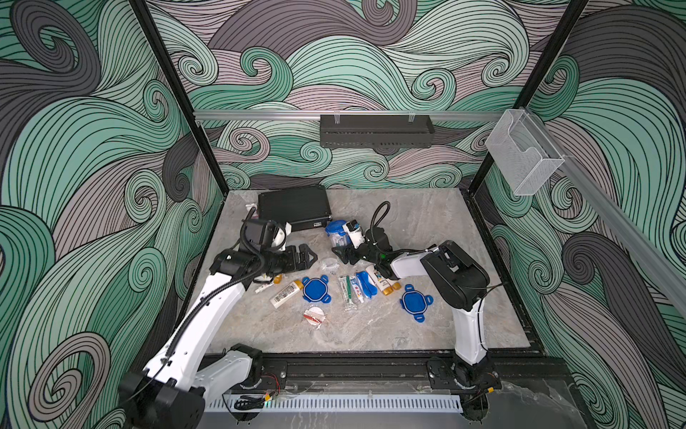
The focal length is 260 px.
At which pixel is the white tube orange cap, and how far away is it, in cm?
(297, 285), 91.0 cm
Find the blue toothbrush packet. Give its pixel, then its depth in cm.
(368, 288), 92.1 cm
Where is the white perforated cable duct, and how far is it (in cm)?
(420, 401), 71.4 cm
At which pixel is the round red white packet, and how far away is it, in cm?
(314, 315), 85.9 cm
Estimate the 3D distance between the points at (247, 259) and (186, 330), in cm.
15.1
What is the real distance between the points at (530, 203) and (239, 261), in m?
0.968
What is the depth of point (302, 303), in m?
0.888
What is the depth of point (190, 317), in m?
0.432
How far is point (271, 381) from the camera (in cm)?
73.4
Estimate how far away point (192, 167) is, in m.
1.012
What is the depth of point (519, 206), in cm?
97.0
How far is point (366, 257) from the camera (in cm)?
86.2
